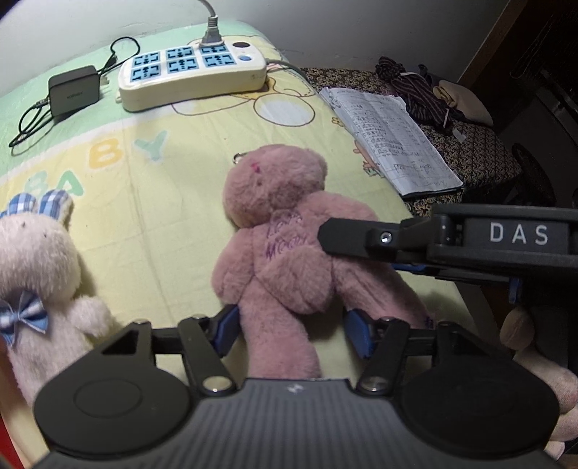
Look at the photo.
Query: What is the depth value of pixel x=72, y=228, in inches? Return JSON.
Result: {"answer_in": 6.1}
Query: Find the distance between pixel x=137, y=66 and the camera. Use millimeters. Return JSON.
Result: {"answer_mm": 215}
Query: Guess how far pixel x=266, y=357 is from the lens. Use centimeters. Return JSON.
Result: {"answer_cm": 11.6}
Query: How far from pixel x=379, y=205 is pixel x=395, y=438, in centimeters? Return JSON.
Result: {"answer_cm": 21.2}
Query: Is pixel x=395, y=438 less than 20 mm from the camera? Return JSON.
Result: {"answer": false}
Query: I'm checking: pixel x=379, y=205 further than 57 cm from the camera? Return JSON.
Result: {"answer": false}
